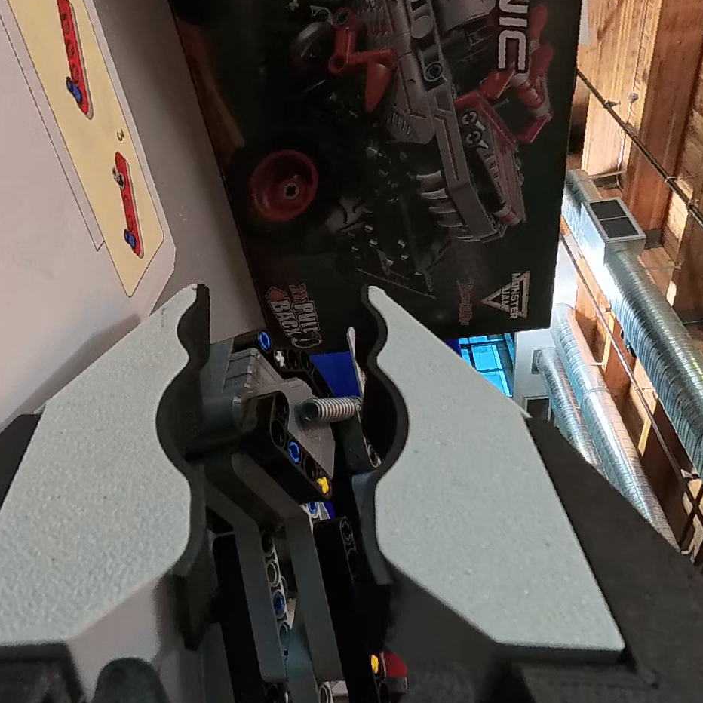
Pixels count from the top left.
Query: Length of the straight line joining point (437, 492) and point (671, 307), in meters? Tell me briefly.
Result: Straight line: 5.339 meters.
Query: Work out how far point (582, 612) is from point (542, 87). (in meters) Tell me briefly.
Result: About 0.213 meters apart.
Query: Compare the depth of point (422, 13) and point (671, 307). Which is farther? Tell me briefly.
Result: My answer is point (671, 307).
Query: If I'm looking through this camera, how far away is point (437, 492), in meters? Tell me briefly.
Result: Point (437, 492) sits about 0.082 meters away.
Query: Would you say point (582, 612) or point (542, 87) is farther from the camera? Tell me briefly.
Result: Point (542, 87) is further.
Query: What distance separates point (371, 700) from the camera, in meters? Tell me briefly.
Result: 0.150 meters.
